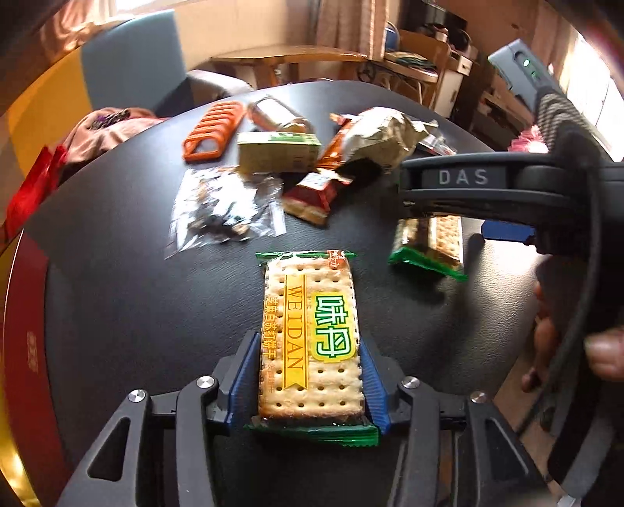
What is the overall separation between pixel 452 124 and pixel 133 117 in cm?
77.6

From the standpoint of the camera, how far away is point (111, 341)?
0.127 m

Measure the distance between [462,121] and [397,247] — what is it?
243.7cm

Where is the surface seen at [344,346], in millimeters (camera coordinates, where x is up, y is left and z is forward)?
(-35, -18, 108)

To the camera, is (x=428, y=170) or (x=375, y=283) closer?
(x=428, y=170)

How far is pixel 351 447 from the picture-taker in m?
0.104

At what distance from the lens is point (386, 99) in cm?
38.5

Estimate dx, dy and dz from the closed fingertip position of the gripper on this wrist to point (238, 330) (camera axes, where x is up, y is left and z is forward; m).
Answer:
(-0.001, 0.042, 0.009)

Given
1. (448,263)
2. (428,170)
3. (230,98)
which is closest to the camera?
(428,170)

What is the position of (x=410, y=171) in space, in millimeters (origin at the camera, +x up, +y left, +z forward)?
(45, -46, 93)

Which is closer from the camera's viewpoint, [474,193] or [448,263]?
[474,193]

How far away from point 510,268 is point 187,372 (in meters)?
0.283

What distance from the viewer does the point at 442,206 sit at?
9.1 centimetres

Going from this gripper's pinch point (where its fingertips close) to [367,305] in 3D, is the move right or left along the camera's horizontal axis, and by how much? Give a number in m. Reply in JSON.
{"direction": "right", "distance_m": 0.040}

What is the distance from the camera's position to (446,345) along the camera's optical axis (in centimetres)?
13.6

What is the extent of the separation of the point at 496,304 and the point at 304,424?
17.5cm

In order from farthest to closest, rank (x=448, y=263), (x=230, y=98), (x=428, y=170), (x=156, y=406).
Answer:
(x=230, y=98), (x=448, y=263), (x=428, y=170), (x=156, y=406)

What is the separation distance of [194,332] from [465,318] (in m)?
0.188

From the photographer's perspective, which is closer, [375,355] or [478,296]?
[375,355]

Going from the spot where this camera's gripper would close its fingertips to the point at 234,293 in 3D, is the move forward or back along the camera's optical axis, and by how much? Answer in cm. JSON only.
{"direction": "forward", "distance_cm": 2.1}

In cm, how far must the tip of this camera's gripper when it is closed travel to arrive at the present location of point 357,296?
4.5

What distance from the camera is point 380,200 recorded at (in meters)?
0.203

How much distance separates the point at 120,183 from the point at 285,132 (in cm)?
21.6

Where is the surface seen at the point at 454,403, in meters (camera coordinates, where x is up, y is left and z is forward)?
(-0.048, -0.054, 0.065)

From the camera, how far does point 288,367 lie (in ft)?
0.336

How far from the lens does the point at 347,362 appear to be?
0.339ft

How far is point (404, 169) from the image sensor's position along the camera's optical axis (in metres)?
0.094
